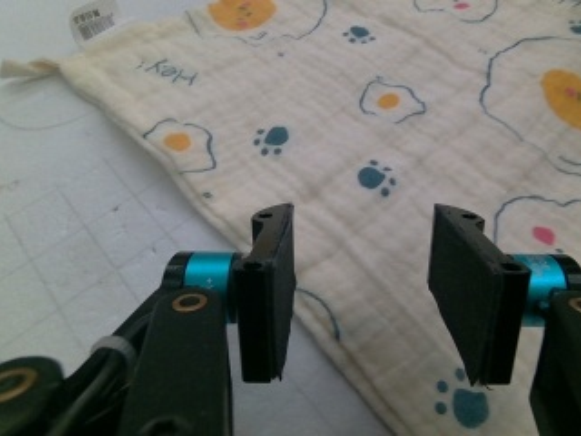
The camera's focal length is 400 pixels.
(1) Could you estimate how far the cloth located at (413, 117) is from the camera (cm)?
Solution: About 16.9 cm.
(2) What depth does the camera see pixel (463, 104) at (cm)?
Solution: It's about 17.1 cm away.
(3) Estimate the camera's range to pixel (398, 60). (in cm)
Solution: About 19.2 cm from the camera.
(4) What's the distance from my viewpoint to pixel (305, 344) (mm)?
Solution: Pixel (305, 344) sits about 118 mm away.
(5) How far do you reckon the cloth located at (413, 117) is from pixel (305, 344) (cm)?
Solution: Around 10.8 cm.
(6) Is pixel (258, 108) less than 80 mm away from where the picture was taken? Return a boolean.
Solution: False
